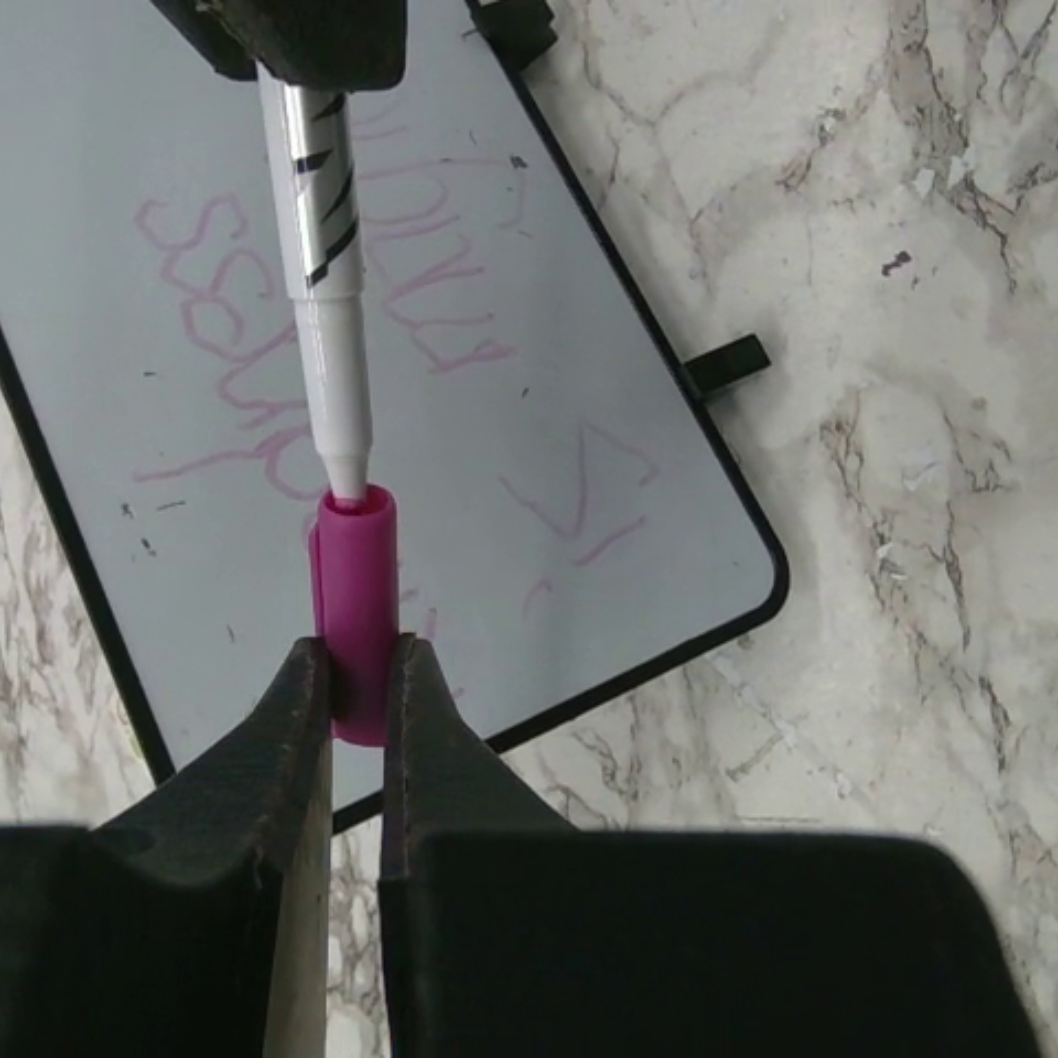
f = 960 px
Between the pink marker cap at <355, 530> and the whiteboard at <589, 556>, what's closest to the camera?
the pink marker cap
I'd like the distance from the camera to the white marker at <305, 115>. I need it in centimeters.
10.9 cm
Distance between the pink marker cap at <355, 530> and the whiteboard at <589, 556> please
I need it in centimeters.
18.0 cm
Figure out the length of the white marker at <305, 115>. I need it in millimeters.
52 mm
